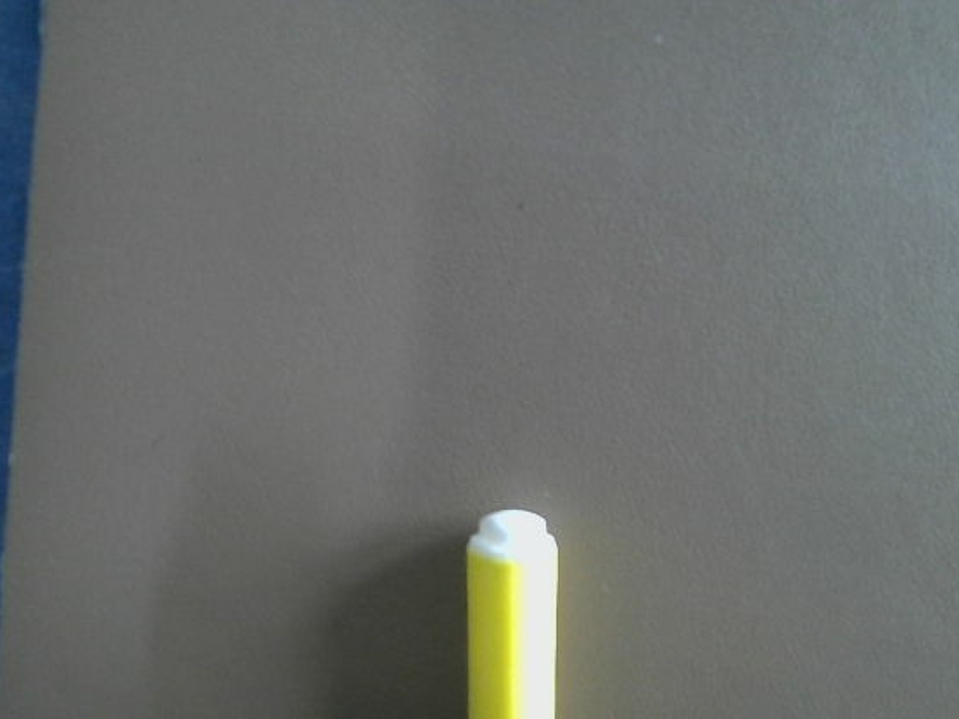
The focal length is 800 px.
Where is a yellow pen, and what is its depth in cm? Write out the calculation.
Location: (514, 552)
Edges: (469, 669), (553, 669)
Size in pixels = 553 − 469 = 84 px
Physical size ≈ 1.6 cm
Depth = focal length × physical size ÷ size in pixels = 800 × 1.6 ÷ 84 = 15.2 cm
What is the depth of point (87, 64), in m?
0.15
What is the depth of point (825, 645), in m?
0.15
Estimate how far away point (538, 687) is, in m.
0.15
